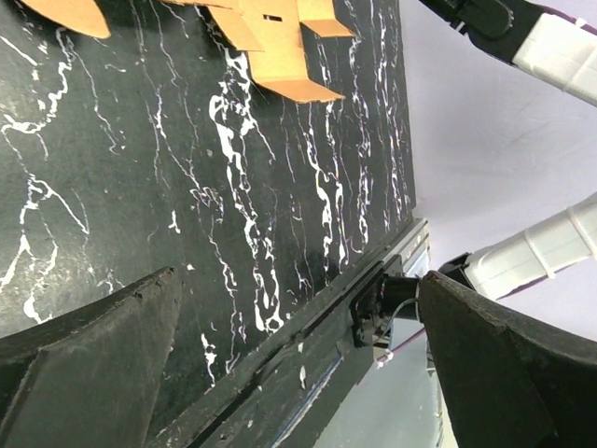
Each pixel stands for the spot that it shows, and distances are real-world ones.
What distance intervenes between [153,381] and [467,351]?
91 millimetres

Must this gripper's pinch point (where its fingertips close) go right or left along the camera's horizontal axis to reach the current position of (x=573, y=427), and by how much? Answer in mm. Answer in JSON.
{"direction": "right", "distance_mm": 44}

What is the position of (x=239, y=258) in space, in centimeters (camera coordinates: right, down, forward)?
(-4.9, 2.8, 33.7)

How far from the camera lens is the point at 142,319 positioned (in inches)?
4.45

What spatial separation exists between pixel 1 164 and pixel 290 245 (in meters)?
0.258

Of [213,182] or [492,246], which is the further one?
[492,246]

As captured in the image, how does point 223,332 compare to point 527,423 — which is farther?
point 223,332

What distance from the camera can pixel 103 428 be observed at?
0.301 feet

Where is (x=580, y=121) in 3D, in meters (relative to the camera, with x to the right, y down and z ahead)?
(0.471, -0.170, 0.658)

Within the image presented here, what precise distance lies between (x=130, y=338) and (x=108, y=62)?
193mm

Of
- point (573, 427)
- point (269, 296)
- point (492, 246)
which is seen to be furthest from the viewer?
point (492, 246)

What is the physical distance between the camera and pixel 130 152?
250 millimetres

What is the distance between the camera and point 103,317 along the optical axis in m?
0.094

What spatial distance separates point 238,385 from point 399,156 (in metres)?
0.509

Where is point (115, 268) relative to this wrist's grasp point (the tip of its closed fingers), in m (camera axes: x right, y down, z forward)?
(-0.109, 0.007, 0.091)

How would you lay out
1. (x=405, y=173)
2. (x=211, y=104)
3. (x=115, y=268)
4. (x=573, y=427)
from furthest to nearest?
(x=405, y=173)
(x=211, y=104)
(x=115, y=268)
(x=573, y=427)

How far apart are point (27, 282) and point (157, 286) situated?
0.118 metres

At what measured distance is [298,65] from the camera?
41.4cm

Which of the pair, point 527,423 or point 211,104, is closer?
point 527,423

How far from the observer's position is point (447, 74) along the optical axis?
0.730 m

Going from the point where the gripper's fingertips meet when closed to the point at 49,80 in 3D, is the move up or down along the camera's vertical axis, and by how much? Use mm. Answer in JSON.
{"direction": "up", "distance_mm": 93}

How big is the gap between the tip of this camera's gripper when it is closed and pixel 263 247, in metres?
0.220

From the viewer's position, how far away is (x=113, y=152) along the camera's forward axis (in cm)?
24.0

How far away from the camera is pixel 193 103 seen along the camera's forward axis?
29.5 centimetres

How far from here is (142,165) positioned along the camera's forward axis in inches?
10.11

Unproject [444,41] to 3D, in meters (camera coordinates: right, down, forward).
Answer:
(0.263, -0.328, 0.718)

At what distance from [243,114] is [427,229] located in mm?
606
